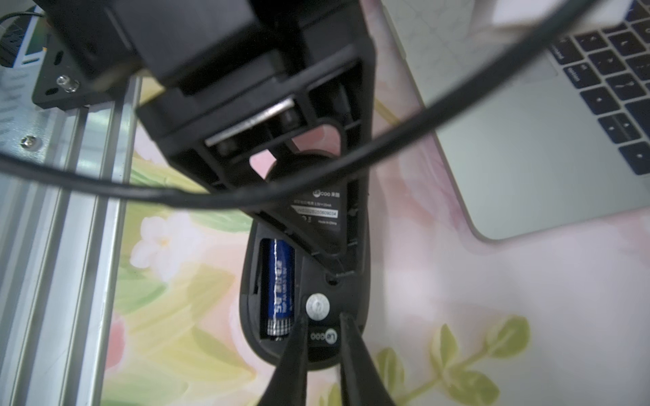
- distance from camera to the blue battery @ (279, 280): 10.4 centimeters
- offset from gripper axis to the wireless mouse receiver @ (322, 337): left 0.0 centimeters, then down 0.4 centimeters
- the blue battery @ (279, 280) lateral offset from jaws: left 2.0 centimeters
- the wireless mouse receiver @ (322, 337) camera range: 9.6 centimeters
